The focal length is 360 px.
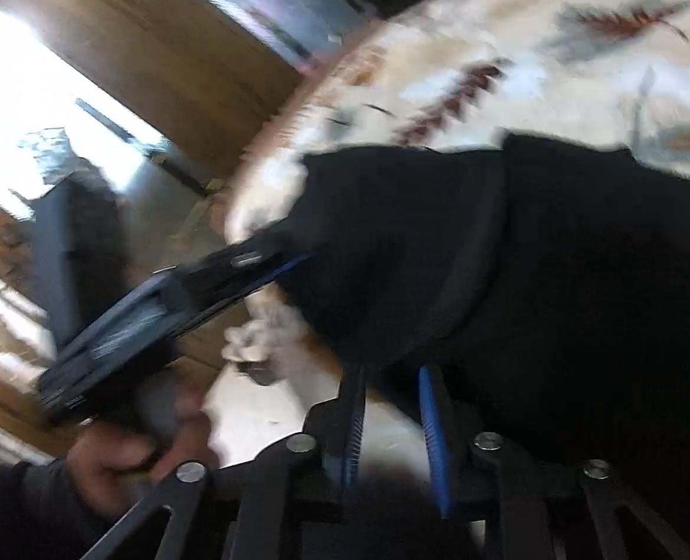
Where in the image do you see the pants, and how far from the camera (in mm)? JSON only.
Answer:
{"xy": [643, 287], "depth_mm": 92}

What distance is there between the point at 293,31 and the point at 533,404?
1.19m

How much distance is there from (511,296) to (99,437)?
0.21 m

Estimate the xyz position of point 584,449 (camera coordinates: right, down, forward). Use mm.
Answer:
(77, 57, 91)

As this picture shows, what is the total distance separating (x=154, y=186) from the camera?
1170mm

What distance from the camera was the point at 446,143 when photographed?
26.0 cm

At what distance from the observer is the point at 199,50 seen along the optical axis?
867 mm

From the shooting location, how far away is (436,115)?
0.29 meters

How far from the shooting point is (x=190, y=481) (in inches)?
2.59

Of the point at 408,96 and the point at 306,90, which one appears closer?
the point at 408,96

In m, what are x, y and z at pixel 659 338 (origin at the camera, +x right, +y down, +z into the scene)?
(0.100, 0.019, 0.083)

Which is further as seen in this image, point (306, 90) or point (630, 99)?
point (306, 90)

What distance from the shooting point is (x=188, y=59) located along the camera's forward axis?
2.857ft

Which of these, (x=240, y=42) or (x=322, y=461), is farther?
(x=240, y=42)

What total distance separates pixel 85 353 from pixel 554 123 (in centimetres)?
27.0

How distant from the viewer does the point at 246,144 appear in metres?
1.06

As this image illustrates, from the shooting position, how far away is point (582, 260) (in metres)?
0.11

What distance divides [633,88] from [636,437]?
18.8 centimetres
